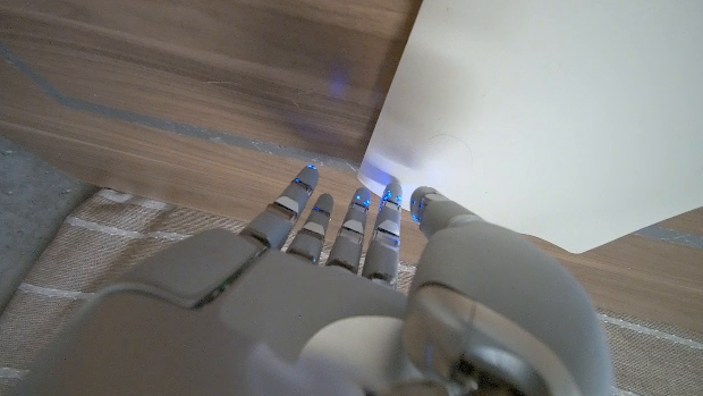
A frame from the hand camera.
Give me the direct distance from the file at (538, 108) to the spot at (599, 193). 102 mm
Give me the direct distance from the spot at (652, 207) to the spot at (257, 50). 303 mm
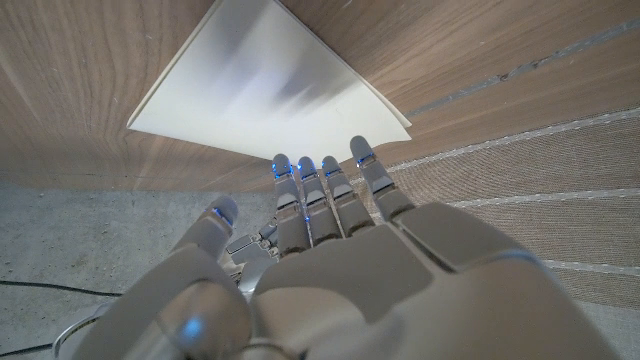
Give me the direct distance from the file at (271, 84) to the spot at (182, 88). 82 mm
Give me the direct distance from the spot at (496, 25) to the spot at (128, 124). 373 mm
